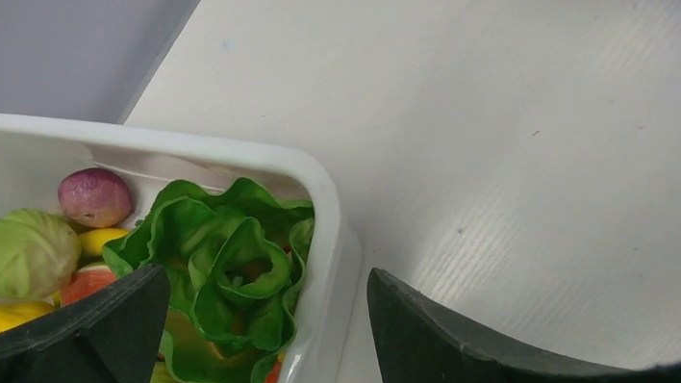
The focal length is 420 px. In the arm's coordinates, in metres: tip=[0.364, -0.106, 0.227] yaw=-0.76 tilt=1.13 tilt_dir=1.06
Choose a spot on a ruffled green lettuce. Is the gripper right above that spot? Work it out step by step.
Ruffled green lettuce: pixel (217, 238)
Spot straight below the gripper: (400, 293)
Gap right in the picture ≈ -0.056 m
Gap up in the picture ≈ 0.024 m
Picture right, in the arm's axes = (cos(yaw), sin(yaw)) = (cos(-0.76), sin(-0.76)) = (0.725, -0.689)
Picture up, in the arm's axes = (-sin(yaw), cos(yaw)) = (0.689, 0.725)
Move = gap right × picture right + gap up × picture up = -0.056 × (0.725, -0.689) + 0.024 × (0.689, 0.725) = (-0.024, 0.056) m
Target = tip + move = (0.364, -0.106) + (-0.024, 0.056) = (0.340, -0.050) m
Length of the move = √((-0.024)² + 0.056²) = 0.061 m
Lined up (within 0.02 m)? 0.061 ≥ 0.02, so no
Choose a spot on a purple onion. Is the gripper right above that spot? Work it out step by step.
Purple onion: pixel (95, 201)
Spot straight below the gripper: (400, 293)
Gap right in the picture ≈ -0.303 m
Gap up in the picture ≈ 0.097 m
Picture right, in the arm's axes = (cos(yaw), sin(yaw)) = (cos(-0.76), sin(-0.76)) = (0.725, -0.689)
Picture up, in the arm's axes = (-sin(yaw), cos(yaw)) = (0.689, 0.725)
Move = gap right × picture right + gap up × picture up = -0.303 × (0.725, -0.689) + 0.097 × (0.689, 0.725) = (-0.153, 0.279) m
Target = tip + move = (0.364, -0.106) + (-0.153, 0.279) = (0.211, 0.173) m
Length of the move = √((-0.153)² + 0.279²) = 0.318 m
Lined up (within 0.02 m)? 0.318 ≥ 0.02, so no
